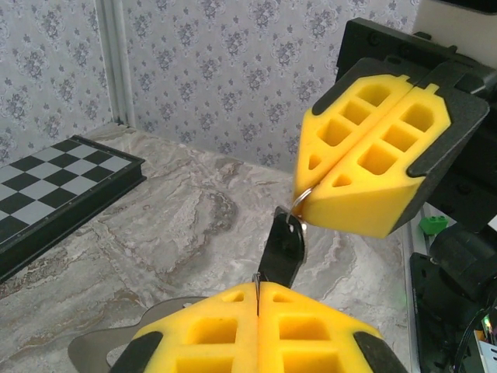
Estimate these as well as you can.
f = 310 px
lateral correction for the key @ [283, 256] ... Right
